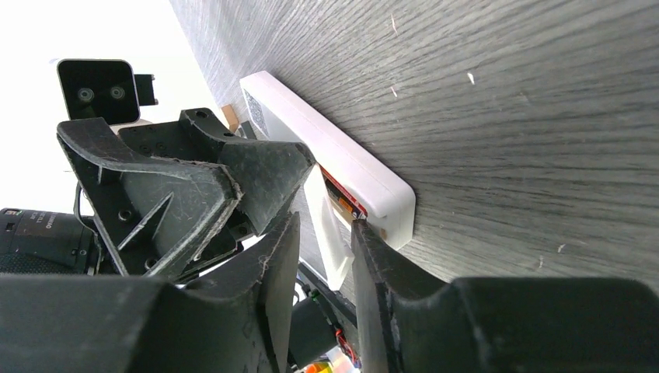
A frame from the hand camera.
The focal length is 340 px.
Query: depth from camera for point 142,339
Round it. Tell me briefly.
Result: Looks like 3 cm.
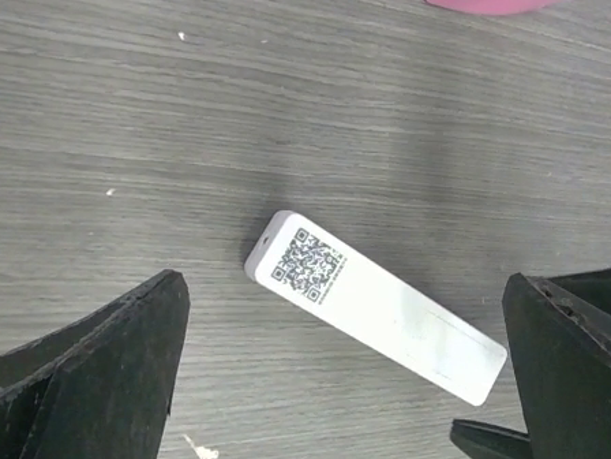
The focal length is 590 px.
Query: depth from camera for point 592,194
Round it. Tell me briefly.
Result: Looks like 35 cm.
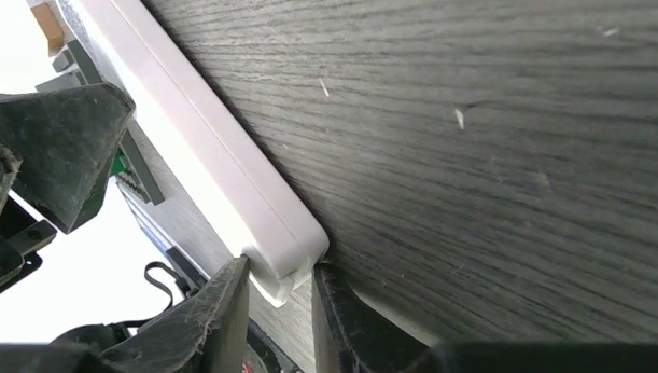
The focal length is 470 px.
Query: depth from camera for point 182,215
Round it. Tell me briefly.
Result: Looks like 32 cm.
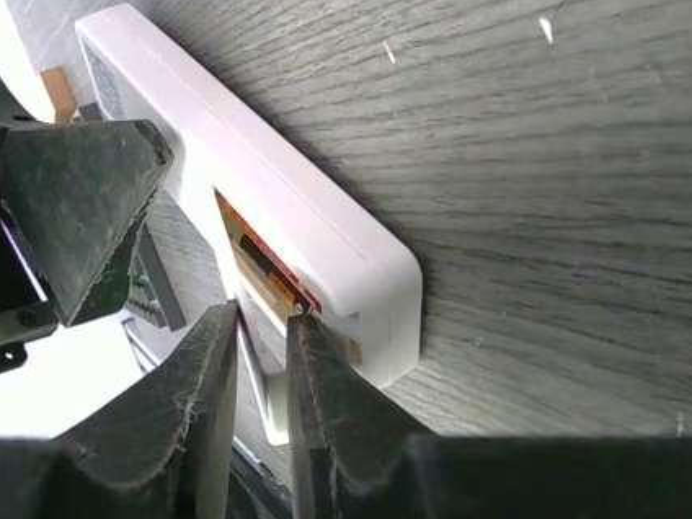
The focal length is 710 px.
Query: depth from camera for point 678,498
Round it. Tell me briefly.
Result: Looks like 3 cm.
